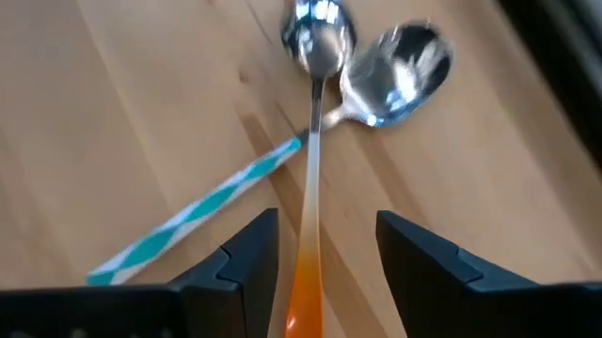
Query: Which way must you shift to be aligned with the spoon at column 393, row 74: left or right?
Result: right
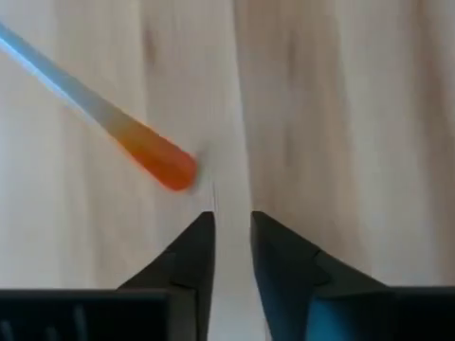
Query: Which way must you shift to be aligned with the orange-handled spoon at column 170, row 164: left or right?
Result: left
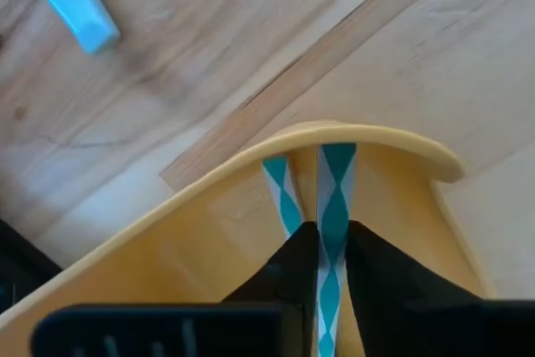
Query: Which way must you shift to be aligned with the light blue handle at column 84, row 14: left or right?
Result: left
